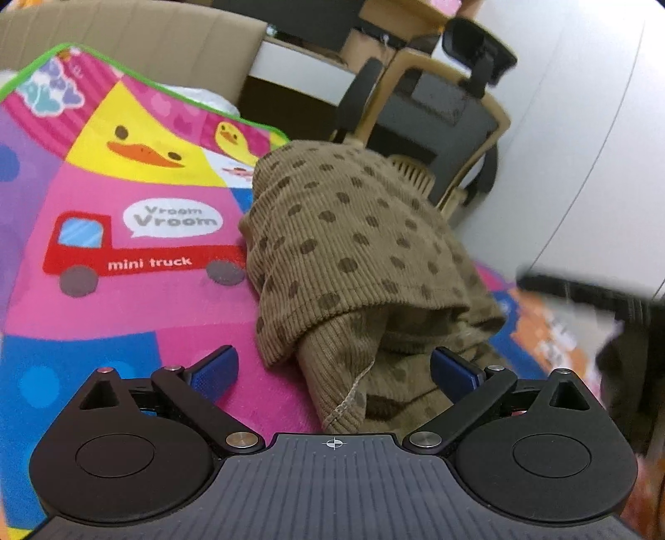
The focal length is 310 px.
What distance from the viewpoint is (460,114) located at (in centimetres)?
80.8

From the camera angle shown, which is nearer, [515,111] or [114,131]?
[114,131]

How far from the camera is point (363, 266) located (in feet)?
0.485

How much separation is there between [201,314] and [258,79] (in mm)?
1178

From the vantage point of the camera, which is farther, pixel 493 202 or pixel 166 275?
pixel 493 202

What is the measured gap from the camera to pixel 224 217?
0.273 meters

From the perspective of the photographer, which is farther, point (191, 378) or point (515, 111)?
point (515, 111)

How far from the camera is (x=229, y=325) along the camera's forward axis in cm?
17.6

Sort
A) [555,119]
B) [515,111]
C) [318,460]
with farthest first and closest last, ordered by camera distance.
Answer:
1. [515,111]
2. [555,119]
3. [318,460]

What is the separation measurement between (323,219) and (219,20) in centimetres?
109.6

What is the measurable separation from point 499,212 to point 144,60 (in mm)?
1369

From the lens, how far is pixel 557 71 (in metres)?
0.691

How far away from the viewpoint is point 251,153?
0.588 metres

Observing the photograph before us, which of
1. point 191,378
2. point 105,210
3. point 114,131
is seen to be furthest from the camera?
point 114,131

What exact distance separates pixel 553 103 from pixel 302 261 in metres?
1.114

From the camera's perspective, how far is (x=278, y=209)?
18.5cm

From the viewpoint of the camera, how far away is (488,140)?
87.9cm

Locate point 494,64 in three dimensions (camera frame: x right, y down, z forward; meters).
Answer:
(0.487, -0.630, 0.673)

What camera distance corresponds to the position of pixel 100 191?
20.6cm

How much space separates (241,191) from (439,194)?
2.791 ft

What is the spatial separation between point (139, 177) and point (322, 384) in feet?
0.906

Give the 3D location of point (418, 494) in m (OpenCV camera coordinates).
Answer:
(0.016, 0.040, 0.044)

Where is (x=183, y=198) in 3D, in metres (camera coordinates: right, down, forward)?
(-0.144, -0.074, 0.271)
